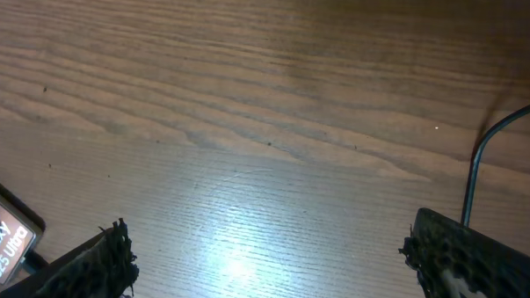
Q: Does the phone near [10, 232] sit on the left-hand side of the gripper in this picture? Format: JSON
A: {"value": true}
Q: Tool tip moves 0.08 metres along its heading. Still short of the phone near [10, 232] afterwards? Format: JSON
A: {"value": true}
